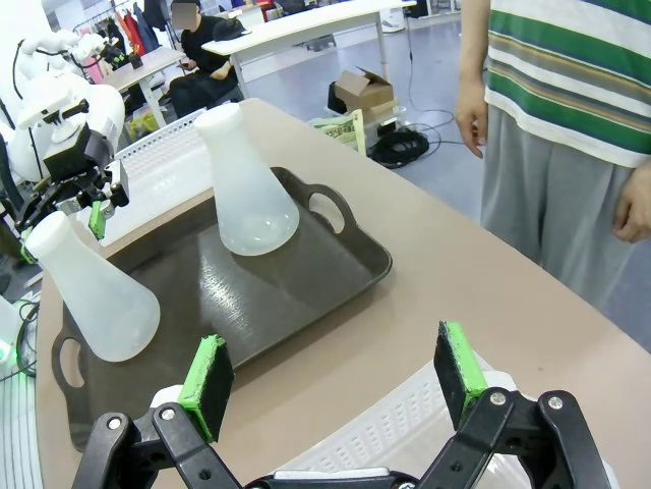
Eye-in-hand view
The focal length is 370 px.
From the camera, how far is the tray located at x=337, y=280?

Close to 396 mm.

Find the depth of pixel x=533, y=275.

About 344 mm from the camera.

Find the depth of pixel x=457, y=375.

I'd say 107 mm.

Does the camera see pixel x=282, y=78 from a shorter distance than pixel x=76, y=393? (yes/no)

no

Could you estimate how far pixel x=366, y=119 is from the camera?

About 2151 mm.

